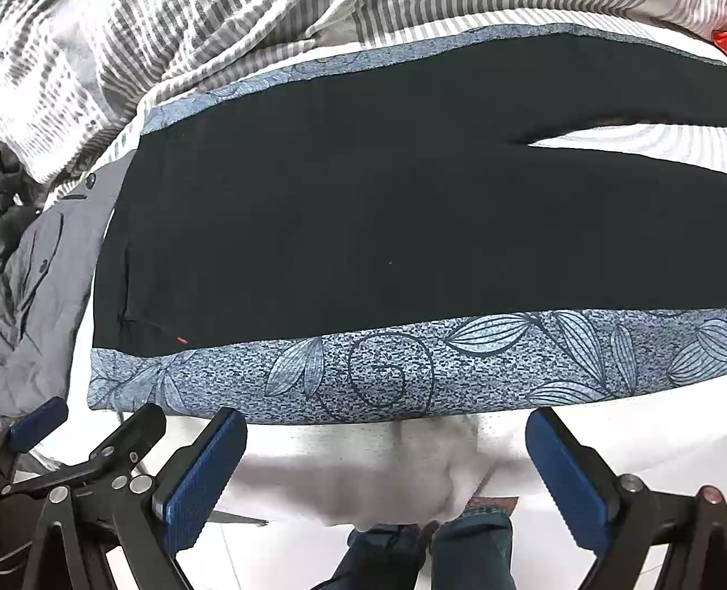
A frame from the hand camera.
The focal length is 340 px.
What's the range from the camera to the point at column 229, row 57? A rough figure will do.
~315 millimetres.
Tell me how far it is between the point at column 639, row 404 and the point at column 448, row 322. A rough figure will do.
~138 millimetres.
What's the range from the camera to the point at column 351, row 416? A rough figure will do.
~201 millimetres.
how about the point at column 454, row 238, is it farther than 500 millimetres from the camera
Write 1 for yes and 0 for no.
0
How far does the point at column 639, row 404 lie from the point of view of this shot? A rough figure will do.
~153 millimetres.
